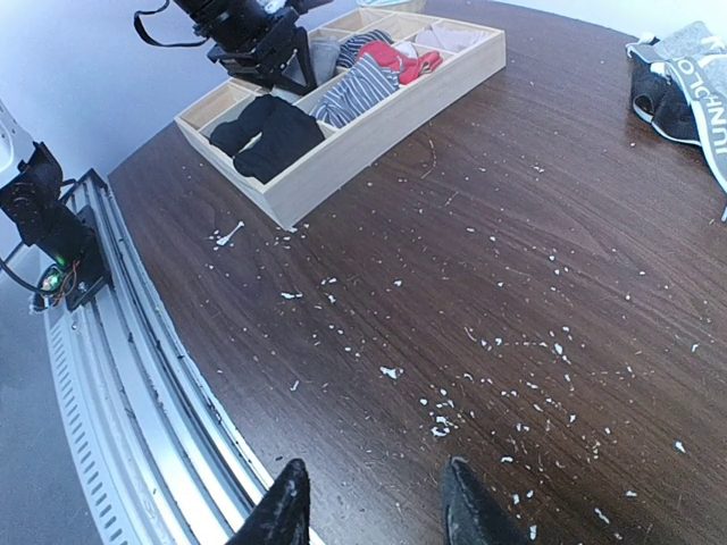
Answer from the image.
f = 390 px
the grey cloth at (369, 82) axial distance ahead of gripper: 12.6 in
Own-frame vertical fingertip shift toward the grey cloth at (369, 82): Up
